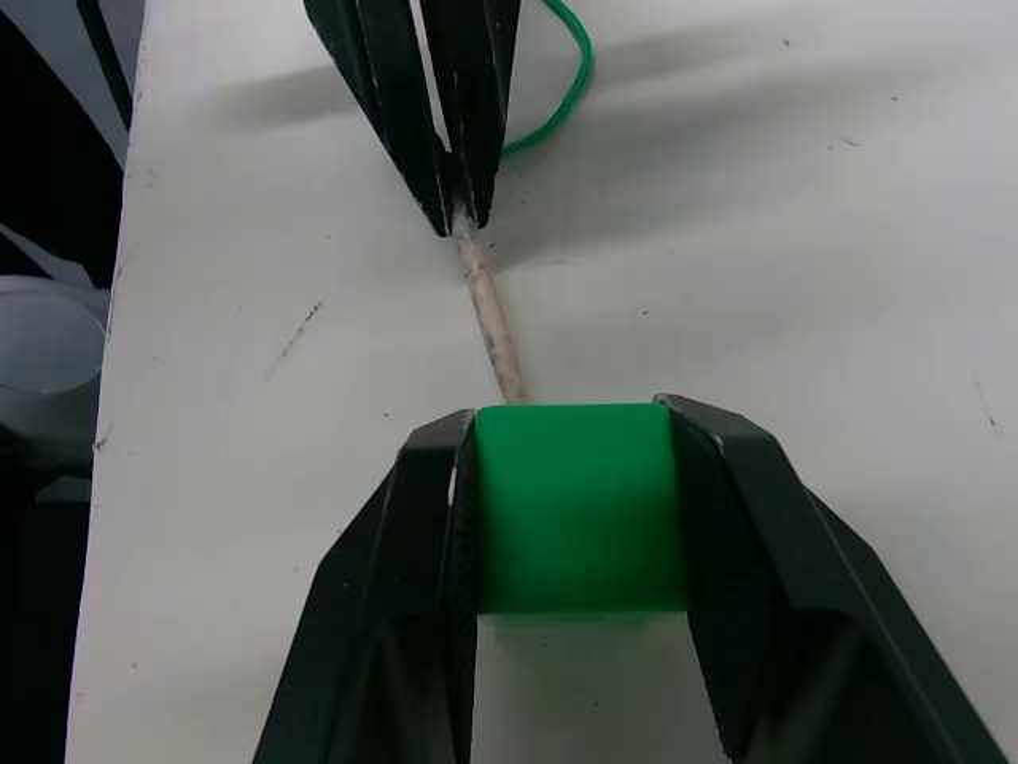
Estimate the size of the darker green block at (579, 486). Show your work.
Real span ≈ 2.8 cm
Edge pixels: (577, 404), (583, 613)
Apparent span = √((583 - 577)² + (613 - 404)²) = 209 px
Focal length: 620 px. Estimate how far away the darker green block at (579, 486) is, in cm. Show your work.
Distance from the camera = focal length × real span / apparent span = 620 × 2.8 / 209 = 8.3 cm
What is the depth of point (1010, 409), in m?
0.112
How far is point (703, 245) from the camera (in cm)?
13.2
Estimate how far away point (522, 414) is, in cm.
8.9
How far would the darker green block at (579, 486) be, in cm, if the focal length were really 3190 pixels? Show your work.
Distance from the camera = focal length × real span / apparent span = 3190 × 2.8 / 209 = 42.7 cm
